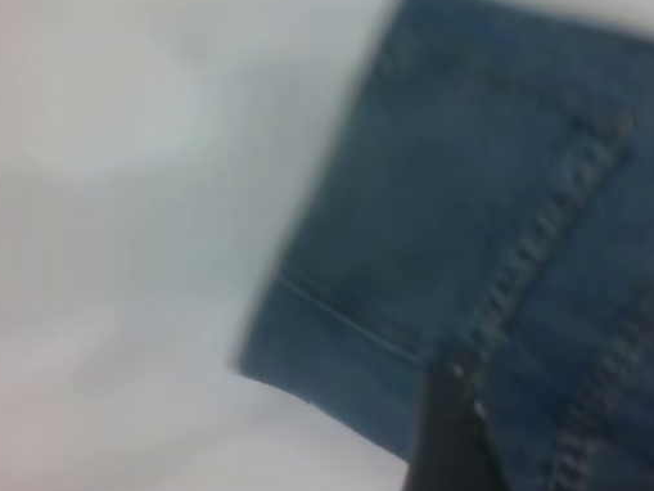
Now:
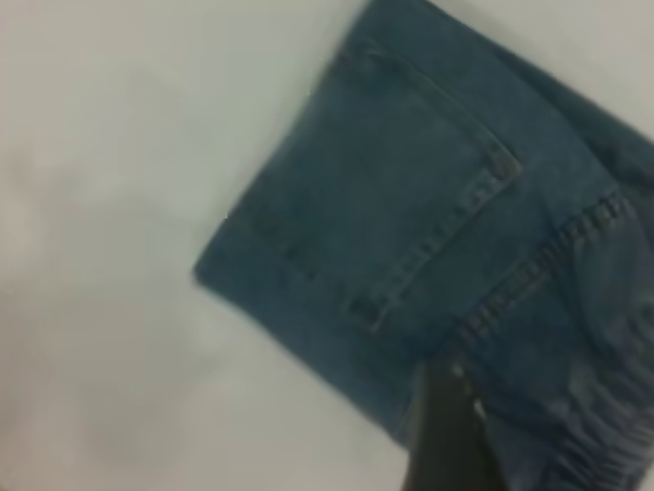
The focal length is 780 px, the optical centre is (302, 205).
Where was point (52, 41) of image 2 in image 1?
[4, 58]
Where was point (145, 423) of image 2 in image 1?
out of view
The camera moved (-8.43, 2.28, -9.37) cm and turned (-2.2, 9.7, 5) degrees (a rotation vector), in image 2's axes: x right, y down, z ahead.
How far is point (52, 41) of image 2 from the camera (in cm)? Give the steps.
Same point in image 1: (4, 58)
Lens distortion: small
Without the rotation = (4, 58) rotated by (2.2, -9.7, -5) degrees = (-177, 48)
Shift in x = -177 - 52 = -229 px
Pixels from centre = -177 - 302 = -479 px
Depth = (focal length * move right - pixels from centre * move ahead) / shift = (780 * (-8.43) - (-479) * (-9.37)) / (-229) = (-6575.4 - 4488.23) / (-229) = -11063.63 / (-229) = 48.3 cm
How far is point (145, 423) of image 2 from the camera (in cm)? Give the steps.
Same point in image 1: out of view, so can't triangulate
Depth by eye: about 46.6 cm
